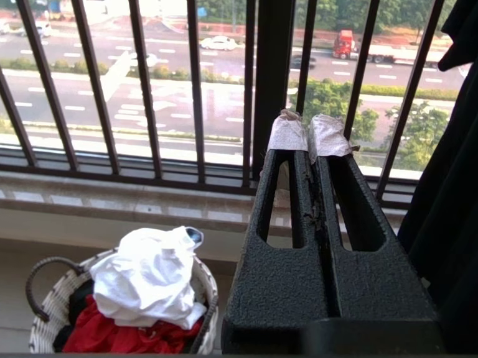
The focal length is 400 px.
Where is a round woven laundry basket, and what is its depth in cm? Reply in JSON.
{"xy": [50, 311], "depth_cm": 84.7}
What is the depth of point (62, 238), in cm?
138.6
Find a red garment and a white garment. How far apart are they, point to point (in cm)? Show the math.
Red garment: at (99, 336), depth ≈ 79.1 cm
White garment: at (144, 294), depth ≈ 77.9 cm
Difference in the image plane ≈ 12.9 cm
Depth difference = 79.1 - 77.9 = 1.2 cm
Distance = √(difference in the image plane² + depth difference²) = √(12.9² + 1.2²) = 13.0 cm
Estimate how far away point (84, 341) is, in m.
0.791
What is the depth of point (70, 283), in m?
0.903
